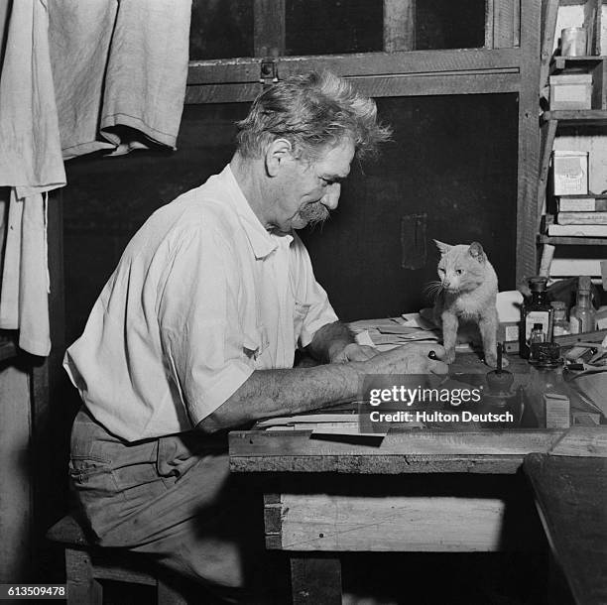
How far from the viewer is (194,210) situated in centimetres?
194

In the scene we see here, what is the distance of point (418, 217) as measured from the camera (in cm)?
321

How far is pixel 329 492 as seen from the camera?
4.75 feet

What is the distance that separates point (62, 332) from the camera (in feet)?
11.1

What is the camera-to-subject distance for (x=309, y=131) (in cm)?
210

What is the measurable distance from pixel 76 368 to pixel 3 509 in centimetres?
161

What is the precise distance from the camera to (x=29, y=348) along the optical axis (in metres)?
3.04

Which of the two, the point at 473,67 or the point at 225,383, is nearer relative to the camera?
the point at 225,383

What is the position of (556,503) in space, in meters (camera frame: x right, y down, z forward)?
(0.38, 0.30, 1.16)

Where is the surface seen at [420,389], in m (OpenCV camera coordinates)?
(0.26, 0.19, 1.75)

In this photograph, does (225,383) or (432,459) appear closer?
(432,459)

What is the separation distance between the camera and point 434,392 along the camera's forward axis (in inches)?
68.4

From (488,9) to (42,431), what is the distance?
251cm

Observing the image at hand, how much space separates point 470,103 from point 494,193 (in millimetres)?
371

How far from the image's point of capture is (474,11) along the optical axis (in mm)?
3086

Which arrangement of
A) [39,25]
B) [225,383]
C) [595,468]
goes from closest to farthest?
[595,468] → [225,383] → [39,25]

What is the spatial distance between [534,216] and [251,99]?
1237 millimetres

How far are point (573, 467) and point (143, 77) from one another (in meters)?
2.31

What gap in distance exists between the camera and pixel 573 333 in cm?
269

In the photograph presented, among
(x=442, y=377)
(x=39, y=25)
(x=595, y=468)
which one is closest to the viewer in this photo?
(x=595, y=468)

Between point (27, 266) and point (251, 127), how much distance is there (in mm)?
1266

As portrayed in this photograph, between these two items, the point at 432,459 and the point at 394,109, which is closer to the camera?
the point at 432,459

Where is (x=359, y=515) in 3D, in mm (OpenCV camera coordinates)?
(103, 393, 1447)
